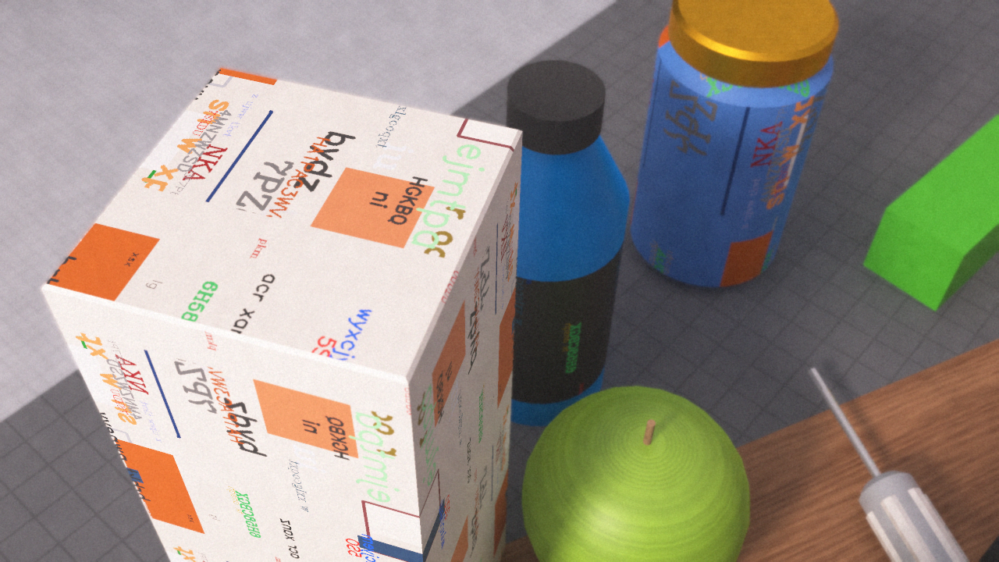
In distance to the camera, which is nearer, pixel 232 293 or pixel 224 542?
pixel 232 293

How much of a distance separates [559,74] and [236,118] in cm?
12.4

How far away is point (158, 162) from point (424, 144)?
0.180 ft

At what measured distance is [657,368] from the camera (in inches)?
16.50

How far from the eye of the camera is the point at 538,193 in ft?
1.049

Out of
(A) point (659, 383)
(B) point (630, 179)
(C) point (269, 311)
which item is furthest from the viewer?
(B) point (630, 179)

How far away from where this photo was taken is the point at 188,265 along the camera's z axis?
19.4 cm

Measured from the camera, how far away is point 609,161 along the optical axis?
1.086 feet

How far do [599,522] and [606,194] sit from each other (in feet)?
0.333

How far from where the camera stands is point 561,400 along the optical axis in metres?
0.389

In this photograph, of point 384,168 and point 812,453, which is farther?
point 812,453

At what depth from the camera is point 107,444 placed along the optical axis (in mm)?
391

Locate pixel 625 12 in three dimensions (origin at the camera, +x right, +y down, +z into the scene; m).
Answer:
(0.072, -0.154, 0.589)

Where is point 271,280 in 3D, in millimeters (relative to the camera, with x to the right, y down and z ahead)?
(-43, 0, 192)

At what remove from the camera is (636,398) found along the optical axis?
329 millimetres

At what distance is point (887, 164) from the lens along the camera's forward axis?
1.658ft

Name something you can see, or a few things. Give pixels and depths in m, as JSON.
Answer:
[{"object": "block", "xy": [943, 223], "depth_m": 0.428}, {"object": "bottle", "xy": [563, 238], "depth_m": 0.325}]

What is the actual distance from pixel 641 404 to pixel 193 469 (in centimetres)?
14.9
